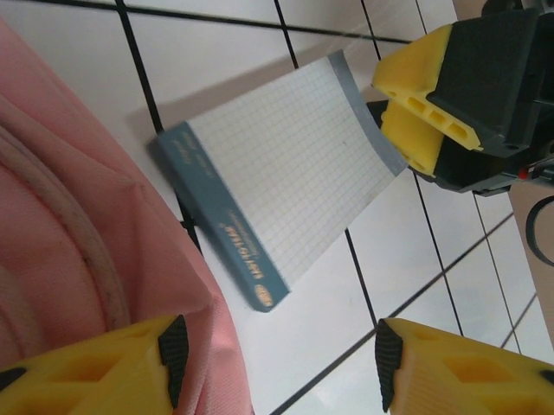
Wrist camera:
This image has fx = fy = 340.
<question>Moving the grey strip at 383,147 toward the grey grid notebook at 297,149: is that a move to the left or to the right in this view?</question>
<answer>left</answer>
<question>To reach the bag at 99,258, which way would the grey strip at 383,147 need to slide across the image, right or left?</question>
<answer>left</answer>
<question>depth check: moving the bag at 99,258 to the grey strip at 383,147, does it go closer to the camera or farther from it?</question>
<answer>farther</answer>
